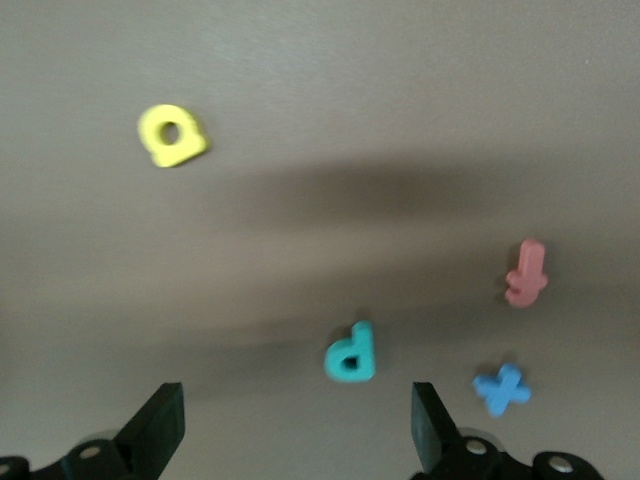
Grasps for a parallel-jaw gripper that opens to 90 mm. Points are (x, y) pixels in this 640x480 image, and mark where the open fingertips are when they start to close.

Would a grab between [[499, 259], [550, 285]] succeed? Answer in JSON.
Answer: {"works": true}

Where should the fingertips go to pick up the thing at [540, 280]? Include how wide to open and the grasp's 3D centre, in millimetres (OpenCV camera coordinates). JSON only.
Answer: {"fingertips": [[468, 260], [582, 286]], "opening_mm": 61, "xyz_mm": [101, 15, 192]}

